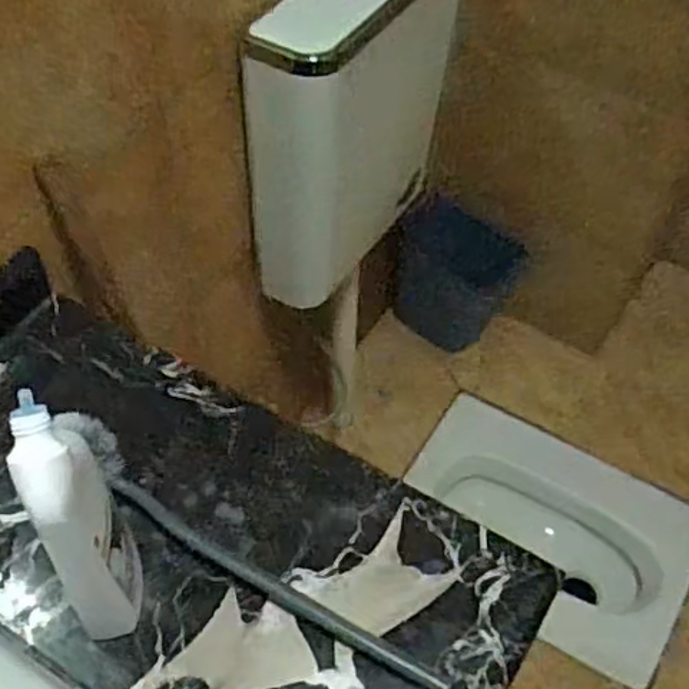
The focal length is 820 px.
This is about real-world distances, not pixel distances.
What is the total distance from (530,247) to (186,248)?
36.15 inches

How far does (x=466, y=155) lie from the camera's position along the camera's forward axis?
164.6 centimetres

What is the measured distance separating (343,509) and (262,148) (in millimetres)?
505

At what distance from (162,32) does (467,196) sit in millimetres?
987

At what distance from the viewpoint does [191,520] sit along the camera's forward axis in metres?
0.632

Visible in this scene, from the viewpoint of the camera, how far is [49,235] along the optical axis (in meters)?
0.741

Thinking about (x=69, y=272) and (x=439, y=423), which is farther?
(x=439, y=423)

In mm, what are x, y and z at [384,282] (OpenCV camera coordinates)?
(78, -122, 1675)

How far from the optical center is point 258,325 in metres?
1.161

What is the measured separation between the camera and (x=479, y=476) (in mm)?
1604

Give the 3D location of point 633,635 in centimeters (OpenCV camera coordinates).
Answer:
(52.6, 53.2, 150.5)

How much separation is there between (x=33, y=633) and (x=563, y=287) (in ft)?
4.383

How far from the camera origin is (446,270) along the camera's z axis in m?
1.698

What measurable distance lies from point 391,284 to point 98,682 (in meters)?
1.206

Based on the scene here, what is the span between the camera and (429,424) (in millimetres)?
1673

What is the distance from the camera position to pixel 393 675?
56.8 cm

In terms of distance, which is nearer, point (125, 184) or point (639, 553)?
point (125, 184)

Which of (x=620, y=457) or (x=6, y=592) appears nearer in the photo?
(x=6, y=592)

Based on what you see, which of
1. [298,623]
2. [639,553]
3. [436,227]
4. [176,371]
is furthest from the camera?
[436,227]

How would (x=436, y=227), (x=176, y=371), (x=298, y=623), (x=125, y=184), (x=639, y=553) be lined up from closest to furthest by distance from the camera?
(x=298, y=623)
(x=176, y=371)
(x=125, y=184)
(x=639, y=553)
(x=436, y=227)

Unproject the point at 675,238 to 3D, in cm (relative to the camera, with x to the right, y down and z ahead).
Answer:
(62.4, -19.8, 162.2)

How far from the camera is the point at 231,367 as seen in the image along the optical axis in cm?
113.6

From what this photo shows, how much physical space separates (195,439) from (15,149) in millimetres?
287
